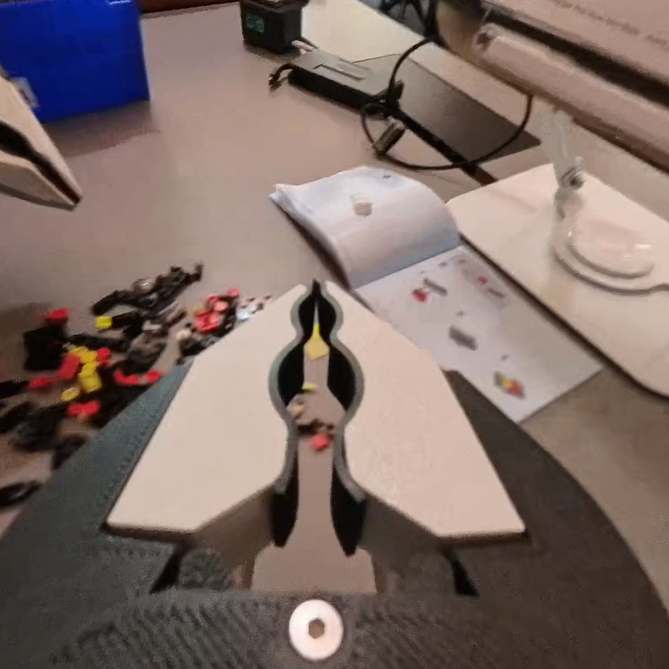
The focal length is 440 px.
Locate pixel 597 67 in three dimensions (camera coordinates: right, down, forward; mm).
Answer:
(136, -139, 232)

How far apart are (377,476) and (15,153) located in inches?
10.01

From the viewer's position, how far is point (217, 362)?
9.6cm

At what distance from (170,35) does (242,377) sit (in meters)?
0.68

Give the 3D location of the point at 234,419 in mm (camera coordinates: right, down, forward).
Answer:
(-19, 16, 82)

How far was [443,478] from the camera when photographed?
0.07m

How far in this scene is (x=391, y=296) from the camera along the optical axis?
0.32 m

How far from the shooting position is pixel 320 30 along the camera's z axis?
63.1 centimetres

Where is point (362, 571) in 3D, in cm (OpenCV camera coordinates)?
(1.3, 11.0, 21.1)

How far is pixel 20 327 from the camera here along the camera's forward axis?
281mm

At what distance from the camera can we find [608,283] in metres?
0.33

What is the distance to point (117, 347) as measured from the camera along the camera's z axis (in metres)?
0.27

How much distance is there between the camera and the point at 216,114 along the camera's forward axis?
46.4 cm

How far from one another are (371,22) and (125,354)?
646 millimetres

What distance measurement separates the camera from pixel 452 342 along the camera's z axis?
297mm
